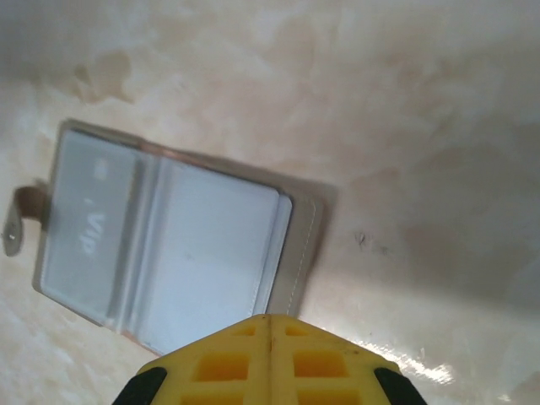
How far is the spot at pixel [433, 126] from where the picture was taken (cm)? ~12.4 cm
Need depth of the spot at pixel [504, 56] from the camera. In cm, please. ~11.5 cm
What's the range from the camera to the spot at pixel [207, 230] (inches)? ~5.9 in
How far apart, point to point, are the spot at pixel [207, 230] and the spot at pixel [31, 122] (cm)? ~14.0 cm
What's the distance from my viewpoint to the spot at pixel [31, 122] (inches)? ~7.8 in
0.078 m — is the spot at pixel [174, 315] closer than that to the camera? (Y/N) N
